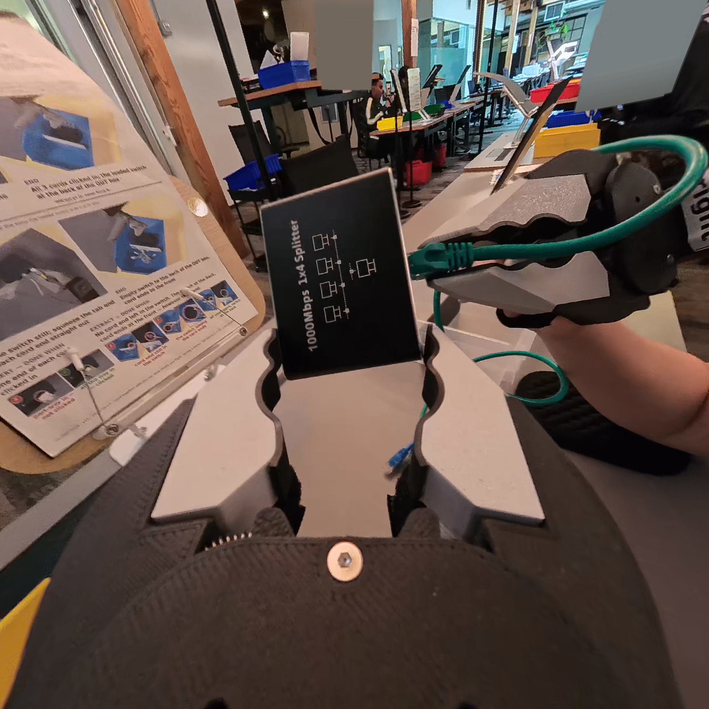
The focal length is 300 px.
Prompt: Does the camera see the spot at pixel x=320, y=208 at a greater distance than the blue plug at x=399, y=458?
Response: nope

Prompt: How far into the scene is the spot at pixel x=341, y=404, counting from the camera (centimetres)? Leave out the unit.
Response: 48.8

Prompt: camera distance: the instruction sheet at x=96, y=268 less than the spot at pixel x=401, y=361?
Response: nope

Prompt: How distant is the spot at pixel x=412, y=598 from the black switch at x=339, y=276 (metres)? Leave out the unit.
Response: 0.109

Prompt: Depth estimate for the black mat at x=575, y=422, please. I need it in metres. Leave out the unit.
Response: 0.385

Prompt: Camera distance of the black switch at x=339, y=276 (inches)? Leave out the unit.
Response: 5.0

